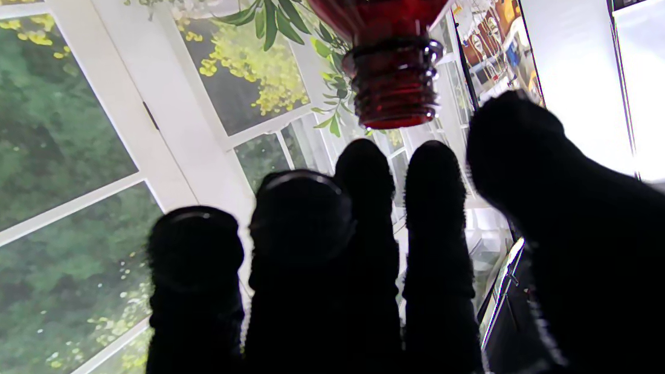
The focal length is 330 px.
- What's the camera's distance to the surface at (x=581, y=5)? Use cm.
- Approximately 303.3cm.
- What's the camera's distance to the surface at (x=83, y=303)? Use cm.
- Approximately 37.5cm.
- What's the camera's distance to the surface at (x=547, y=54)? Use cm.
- Approximately 338.6cm.
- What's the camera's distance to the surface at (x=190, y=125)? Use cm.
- Approximately 47.3cm.
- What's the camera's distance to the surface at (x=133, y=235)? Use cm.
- Approximately 41.5cm.
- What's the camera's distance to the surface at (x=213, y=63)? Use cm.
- Approximately 49.9cm.
